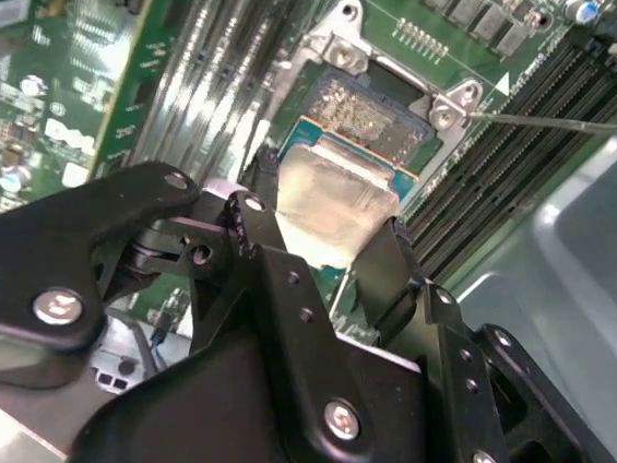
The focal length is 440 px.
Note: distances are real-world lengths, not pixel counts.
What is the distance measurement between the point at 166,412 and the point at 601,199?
18.8cm

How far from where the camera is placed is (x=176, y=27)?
0.146 meters

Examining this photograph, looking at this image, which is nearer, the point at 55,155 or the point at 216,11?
the point at 216,11

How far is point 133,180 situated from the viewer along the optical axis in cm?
9.5

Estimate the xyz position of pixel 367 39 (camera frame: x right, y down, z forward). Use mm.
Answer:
(21, -69, 157)

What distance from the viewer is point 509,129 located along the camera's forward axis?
0.177 meters

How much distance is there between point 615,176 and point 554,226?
3.0cm

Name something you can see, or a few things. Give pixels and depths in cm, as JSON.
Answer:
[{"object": "cpu", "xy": [337, 191], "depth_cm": 14.4}]

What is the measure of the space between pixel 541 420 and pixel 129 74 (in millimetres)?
145

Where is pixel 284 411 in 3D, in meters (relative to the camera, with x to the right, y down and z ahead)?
(-0.004, 0.026, 0.063)

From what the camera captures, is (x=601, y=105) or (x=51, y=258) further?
(x=601, y=105)

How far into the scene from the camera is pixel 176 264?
10.2cm

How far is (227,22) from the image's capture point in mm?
152

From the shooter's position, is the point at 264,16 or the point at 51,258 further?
the point at 264,16

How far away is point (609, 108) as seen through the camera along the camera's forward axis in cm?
17.1

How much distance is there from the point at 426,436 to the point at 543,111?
14.6cm

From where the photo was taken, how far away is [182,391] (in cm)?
6.1

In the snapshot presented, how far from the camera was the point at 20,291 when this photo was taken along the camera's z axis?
58 millimetres
